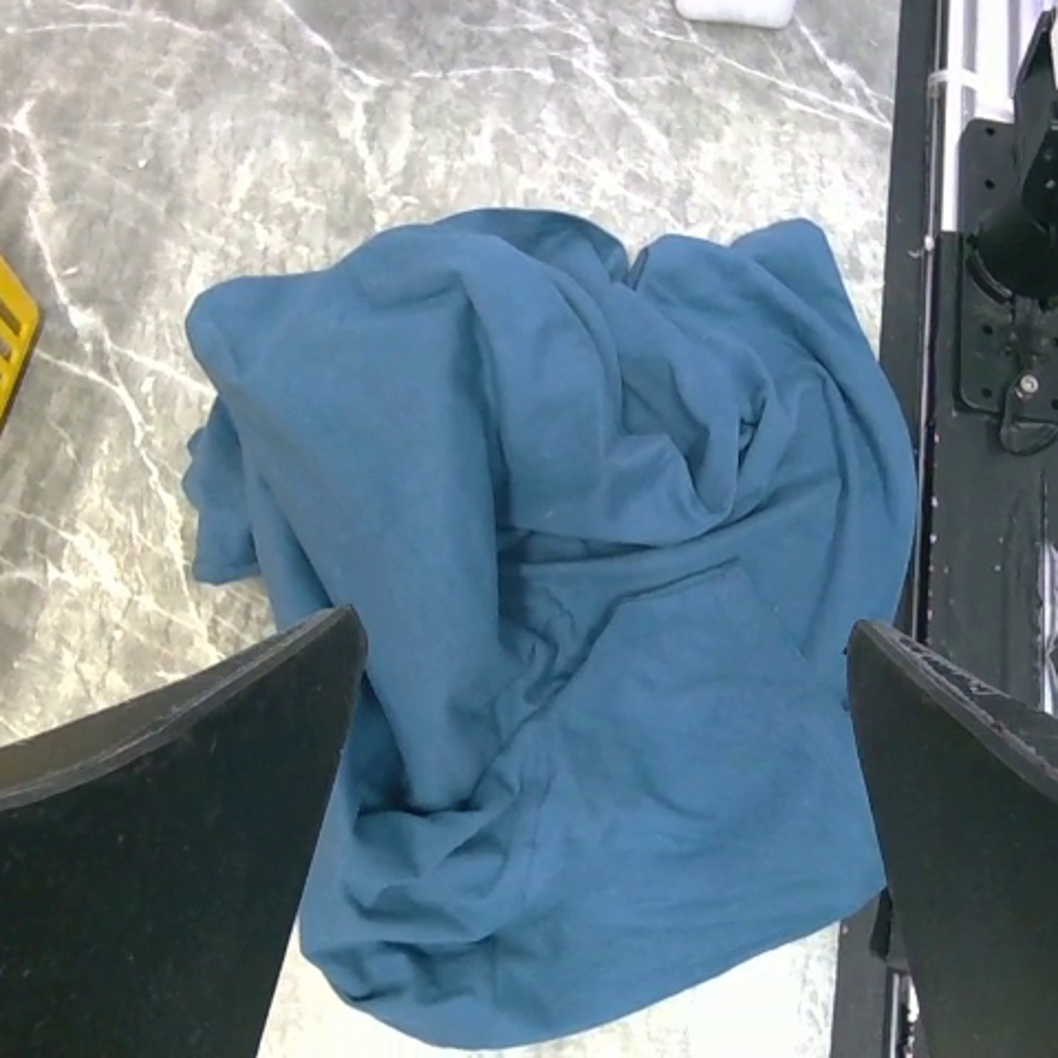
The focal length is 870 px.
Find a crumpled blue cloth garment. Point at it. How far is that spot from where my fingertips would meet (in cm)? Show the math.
Where the fingertips would meet: pixel (602, 637), depth ~ 14.9 cm
Crumpled blue cloth garment: pixel (510, 463), depth ~ 39.0 cm
Forward = object depth - fingertip depth = 39.0 - 14.9 = 24.1 cm
Right of the fingertips ~ -5.1 cm
Down from the fingertips ~ -5.0 cm
Total distance = sqrt(forward**2 + right**2 + down**2) = sqrt(24.1**2 + (-5.1)**2 + (-5.0)**2) = 25.1 cm
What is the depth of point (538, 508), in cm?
39.6
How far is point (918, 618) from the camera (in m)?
0.447
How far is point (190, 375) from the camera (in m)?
0.452
